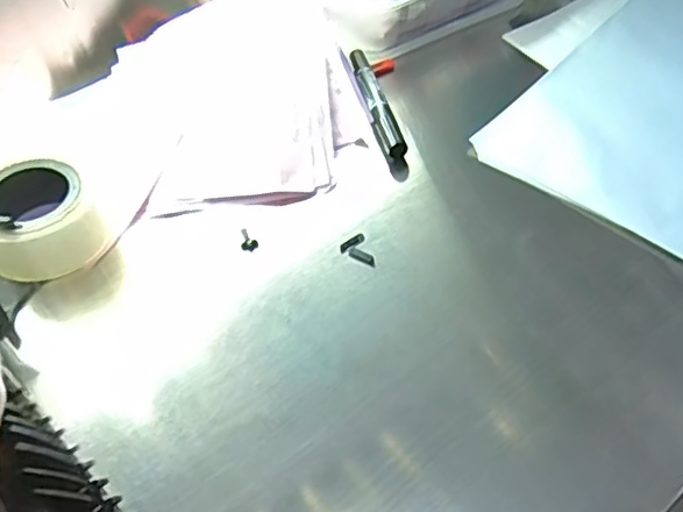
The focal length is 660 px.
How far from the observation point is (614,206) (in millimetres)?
539

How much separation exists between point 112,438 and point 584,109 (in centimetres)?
47.5

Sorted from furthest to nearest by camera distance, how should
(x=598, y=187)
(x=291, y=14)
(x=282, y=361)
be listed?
(x=291, y=14)
(x=598, y=187)
(x=282, y=361)

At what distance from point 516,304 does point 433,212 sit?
0.11m

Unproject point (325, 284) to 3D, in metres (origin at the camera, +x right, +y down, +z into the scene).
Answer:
(-0.012, 0.021, 0.497)

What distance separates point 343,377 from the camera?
0.44 m

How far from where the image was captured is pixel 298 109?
1.945 ft

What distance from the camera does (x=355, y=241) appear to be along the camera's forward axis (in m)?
0.52

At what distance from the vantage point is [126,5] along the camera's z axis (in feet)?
2.20

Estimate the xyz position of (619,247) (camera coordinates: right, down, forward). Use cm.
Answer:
(21.8, -0.7, 51.3)

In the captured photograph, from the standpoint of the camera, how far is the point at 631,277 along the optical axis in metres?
0.49

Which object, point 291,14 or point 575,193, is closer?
point 575,193

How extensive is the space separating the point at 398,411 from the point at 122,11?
1.629 ft

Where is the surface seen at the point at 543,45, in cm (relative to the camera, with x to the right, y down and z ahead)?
(20.9, -21.7, 68.0)

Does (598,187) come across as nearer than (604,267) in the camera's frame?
No

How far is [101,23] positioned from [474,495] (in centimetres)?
55.8

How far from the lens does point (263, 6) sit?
0.64 m

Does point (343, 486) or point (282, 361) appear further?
point (282, 361)

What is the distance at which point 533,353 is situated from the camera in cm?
46.0

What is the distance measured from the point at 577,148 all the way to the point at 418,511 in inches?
13.89

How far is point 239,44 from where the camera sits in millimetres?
630

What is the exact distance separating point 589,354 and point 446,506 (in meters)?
0.15

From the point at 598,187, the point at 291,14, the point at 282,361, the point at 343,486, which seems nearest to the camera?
the point at 343,486
